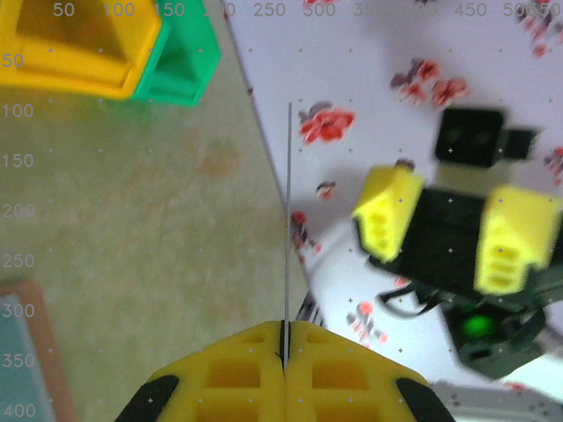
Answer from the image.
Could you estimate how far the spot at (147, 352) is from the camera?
0.266 metres
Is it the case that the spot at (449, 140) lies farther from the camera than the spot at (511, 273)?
yes
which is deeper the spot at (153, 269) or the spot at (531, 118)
the spot at (531, 118)
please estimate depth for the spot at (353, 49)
0.694 metres
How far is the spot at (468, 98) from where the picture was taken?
0.657 metres
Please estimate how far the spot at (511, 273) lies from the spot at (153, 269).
0.260 metres
